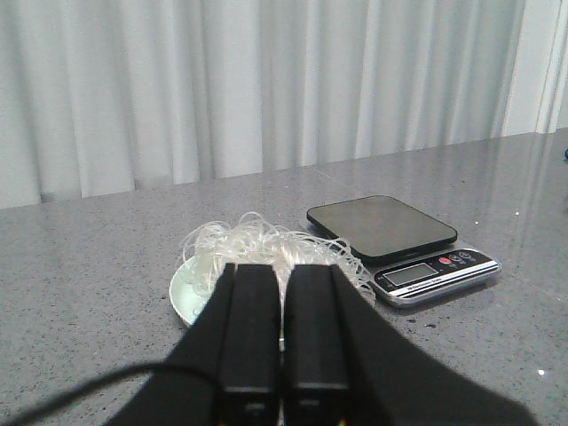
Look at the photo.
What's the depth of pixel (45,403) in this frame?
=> 31.5 centimeters
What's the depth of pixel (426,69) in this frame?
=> 93.3 centimeters
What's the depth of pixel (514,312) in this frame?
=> 41.7 centimeters
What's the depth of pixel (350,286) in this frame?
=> 10.2 centimeters
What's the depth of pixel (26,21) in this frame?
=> 61.1 centimeters
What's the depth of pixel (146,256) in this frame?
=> 51.9 centimeters
